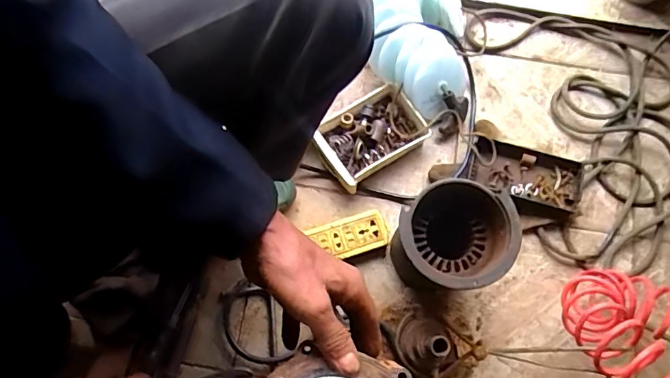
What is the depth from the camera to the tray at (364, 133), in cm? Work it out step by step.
Edge pixels: (324, 167), (412, 104)
Real size across the view ~ 18.0 cm
Apparent size = sqrt((412 - 324)**2 + (167 - 104)**2) = 108 px
Focal length ~ 480 px
Distance from the camera = focal length * real size / apparent size = 480 * 18.0 / 108 = 80.0 cm
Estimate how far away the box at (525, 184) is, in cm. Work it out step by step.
Edge pixels: (470, 167), (581, 195)
Real size across the view ~ 18.8 cm
Apparent size = sqrt((581 - 470)**2 + (195 - 167)**2) = 114 px
Distance from the camera = focal length * real size / apparent size = 480 * 18.8 / 114 = 79.2 cm
